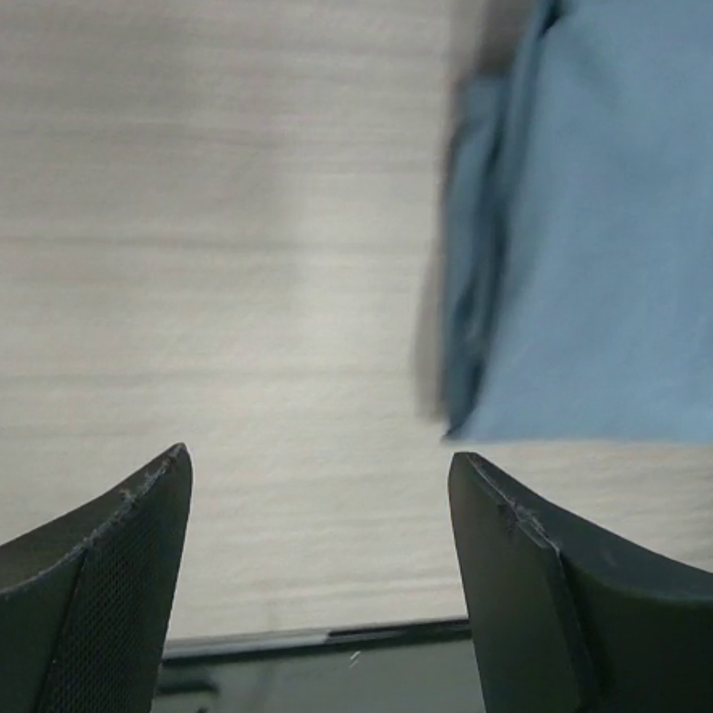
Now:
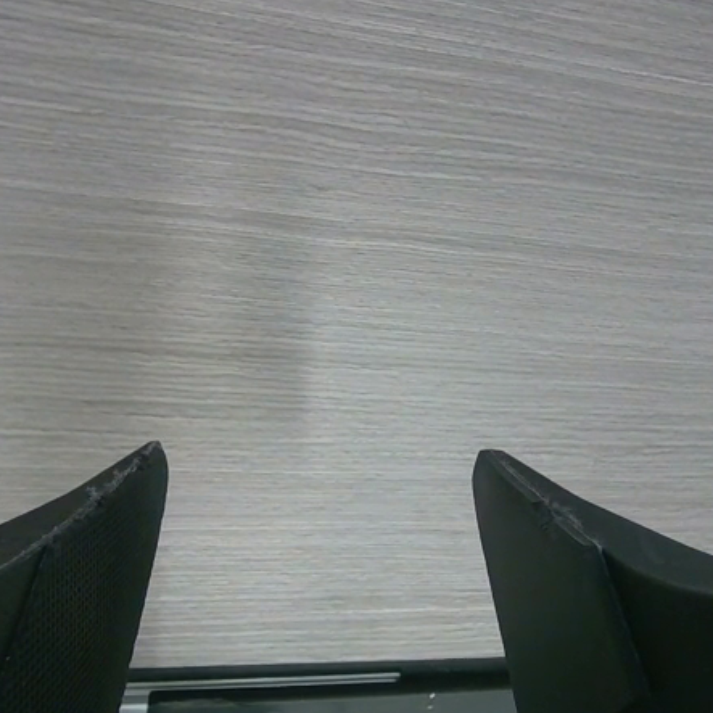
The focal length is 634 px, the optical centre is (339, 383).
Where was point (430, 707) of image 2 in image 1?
[350, 665]
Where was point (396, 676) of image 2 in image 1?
[318, 641]
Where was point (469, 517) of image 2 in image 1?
[381, 509]
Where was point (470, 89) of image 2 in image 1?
[372, 82]
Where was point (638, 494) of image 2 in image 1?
[549, 478]
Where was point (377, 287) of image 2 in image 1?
[278, 304]
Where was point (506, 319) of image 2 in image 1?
[415, 325]
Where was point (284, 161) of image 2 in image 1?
[167, 181]
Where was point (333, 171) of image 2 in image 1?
[223, 187]
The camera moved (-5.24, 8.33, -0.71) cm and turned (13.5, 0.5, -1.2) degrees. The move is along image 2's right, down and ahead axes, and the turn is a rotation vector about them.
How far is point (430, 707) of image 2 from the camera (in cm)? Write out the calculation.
Same point in image 1: (350, 665)
Lens distortion: small
Corrected for the turn = (350, 665) rotated by (-13.5, -0.5, 1.2) degrees = (337, 869)
Parallax in y = 869 - 707 = 162 px
Pixels from centre = 869 - 383 = 486 px
Depth = (focal length * move down - pixels from centre * move ahead) / parallax = (634 * 8.33 - 486 * (-0.71)) / 162 = (5281.22 - (-345.06)) / 162 = 5626.28 / 162 = 34.7 cm
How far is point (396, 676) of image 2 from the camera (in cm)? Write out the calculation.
Same point in image 1: (318, 641)
Lens distortion: small
Corrected for the turn = (318, 641) rotated by (-13.5, -0.5, 1.2) degrees = (301, 837)
Parallax in y = 837 - 676 = 161 px
Pixels from centre = 837 - 383 = 454 px
Depth = (focal length * move down - pixels from centre * move ahead) / parallax = (634 * 8.33 - 454 * (-0.71)) / 161 = (5281.22 - (-322.34)) / 161 = 5603.56 / 161 = 34.8 cm
